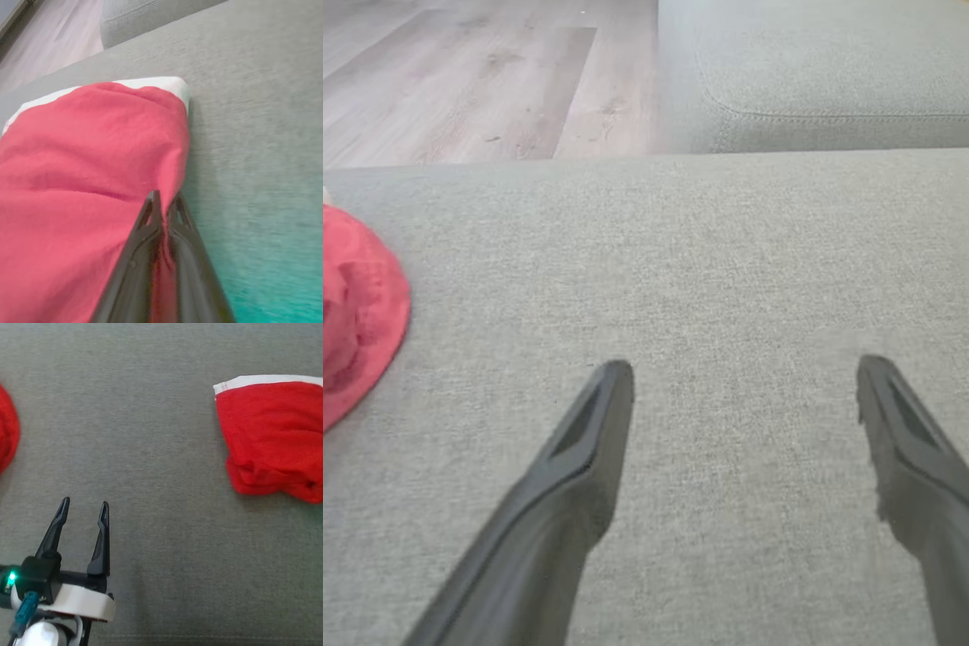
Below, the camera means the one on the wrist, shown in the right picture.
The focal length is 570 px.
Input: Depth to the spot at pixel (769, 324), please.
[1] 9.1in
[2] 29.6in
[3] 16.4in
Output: 1
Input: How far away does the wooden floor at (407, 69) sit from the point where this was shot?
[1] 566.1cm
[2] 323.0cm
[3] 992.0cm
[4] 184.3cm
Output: 4
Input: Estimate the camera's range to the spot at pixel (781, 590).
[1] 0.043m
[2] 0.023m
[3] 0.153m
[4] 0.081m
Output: 3
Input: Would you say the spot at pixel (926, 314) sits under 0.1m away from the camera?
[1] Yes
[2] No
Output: 2
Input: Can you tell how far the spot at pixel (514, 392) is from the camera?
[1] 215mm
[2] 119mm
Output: 1
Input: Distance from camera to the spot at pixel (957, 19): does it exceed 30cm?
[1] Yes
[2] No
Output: 1
